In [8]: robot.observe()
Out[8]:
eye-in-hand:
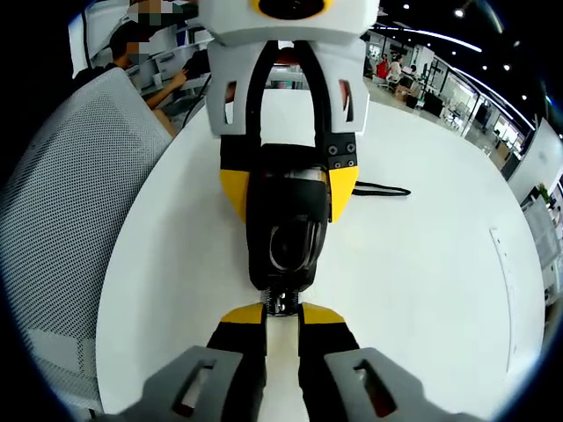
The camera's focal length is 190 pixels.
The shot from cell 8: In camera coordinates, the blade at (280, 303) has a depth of 120 mm.
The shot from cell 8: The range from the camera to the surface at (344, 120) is 98 mm.
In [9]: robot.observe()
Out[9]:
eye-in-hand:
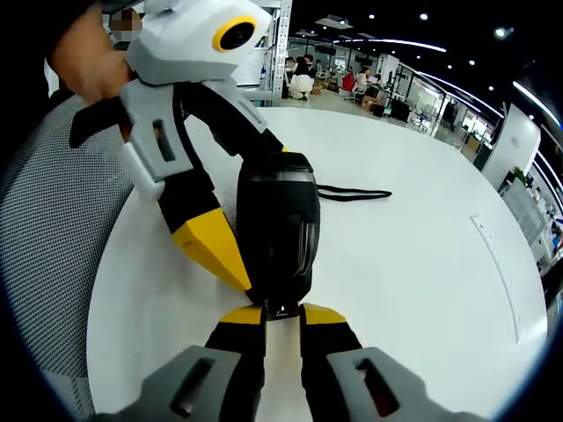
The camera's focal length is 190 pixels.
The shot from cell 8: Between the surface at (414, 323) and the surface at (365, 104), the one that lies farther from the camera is the surface at (414, 323).
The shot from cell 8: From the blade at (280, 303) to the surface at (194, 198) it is 141 mm.
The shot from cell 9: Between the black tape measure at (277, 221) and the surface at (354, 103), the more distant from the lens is the surface at (354, 103).
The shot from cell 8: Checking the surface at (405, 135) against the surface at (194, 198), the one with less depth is the surface at (194, 198).
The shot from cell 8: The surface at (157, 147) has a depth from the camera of 239 mm.
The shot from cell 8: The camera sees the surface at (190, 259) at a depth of 146 mm.
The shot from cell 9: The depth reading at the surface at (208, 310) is 117 mm.
